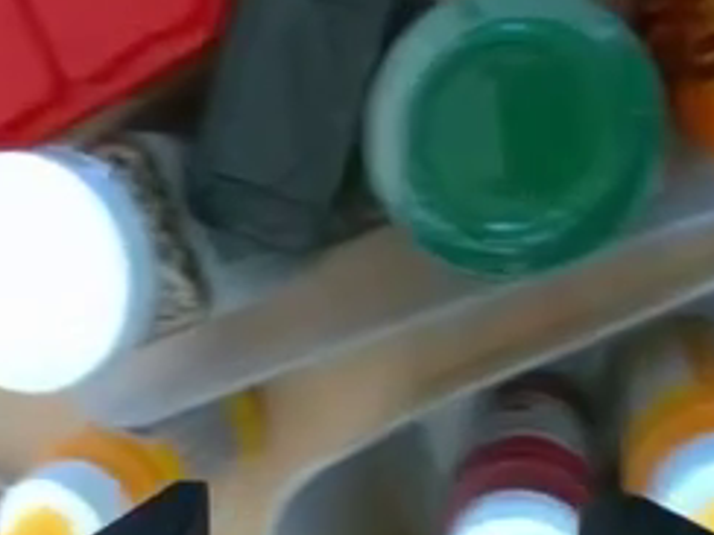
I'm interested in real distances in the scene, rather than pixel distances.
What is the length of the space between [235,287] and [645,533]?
13.1 centimetres

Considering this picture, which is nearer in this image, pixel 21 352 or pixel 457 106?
pixel 457 106

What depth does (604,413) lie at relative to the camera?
0.810ft

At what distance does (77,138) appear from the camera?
7.93 inches

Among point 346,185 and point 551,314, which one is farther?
point 551,314

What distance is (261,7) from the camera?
182 millimetres

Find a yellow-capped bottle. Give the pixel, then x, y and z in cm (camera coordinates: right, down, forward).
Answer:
(48, 527), at (-6.3, 5.3, 18.6)

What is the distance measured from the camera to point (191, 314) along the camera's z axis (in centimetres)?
19.5

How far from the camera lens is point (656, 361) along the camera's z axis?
0.217 metres

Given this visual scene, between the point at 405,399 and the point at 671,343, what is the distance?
7.7 centimetres

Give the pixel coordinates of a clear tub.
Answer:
(337, 314)

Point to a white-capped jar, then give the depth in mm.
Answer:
(39, 264), 170 mm

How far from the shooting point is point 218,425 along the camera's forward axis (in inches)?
10.36

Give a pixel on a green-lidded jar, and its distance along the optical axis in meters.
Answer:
[513,118], 0.149 meters

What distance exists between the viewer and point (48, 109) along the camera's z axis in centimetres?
19.6

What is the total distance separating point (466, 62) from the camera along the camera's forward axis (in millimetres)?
150

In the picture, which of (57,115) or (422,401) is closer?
(57,115)

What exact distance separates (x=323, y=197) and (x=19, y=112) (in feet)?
0.221

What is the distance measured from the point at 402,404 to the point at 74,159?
13.2 cm

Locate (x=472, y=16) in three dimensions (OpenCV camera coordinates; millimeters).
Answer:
(17, -38, 149)

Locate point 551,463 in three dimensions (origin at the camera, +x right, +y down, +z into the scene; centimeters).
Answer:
(3.9, 3.9, 18.9)
